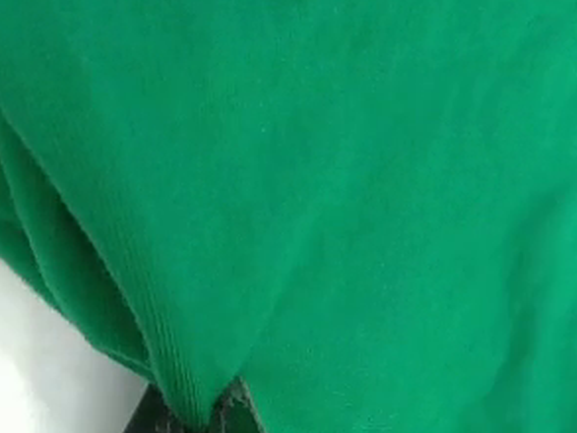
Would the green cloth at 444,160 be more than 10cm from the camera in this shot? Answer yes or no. yes
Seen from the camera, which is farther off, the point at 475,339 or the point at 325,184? the point at 475,339
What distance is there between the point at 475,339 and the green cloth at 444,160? 5.9cm
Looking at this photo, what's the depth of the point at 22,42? 11.6cm
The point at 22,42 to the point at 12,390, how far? 10.1cm
